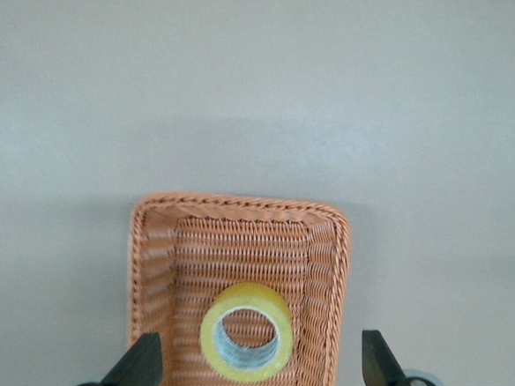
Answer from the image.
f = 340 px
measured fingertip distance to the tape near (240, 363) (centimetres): 29.0
